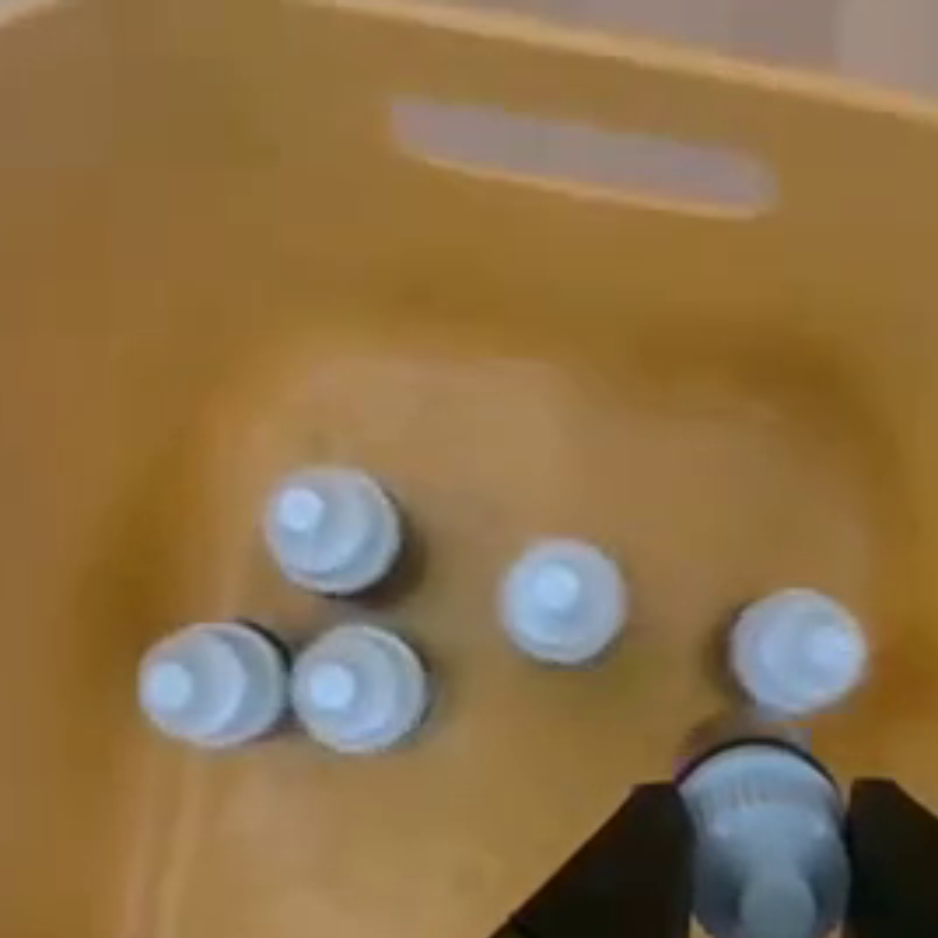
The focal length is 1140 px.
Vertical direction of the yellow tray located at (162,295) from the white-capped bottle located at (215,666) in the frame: up
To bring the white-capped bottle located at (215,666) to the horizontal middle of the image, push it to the right.
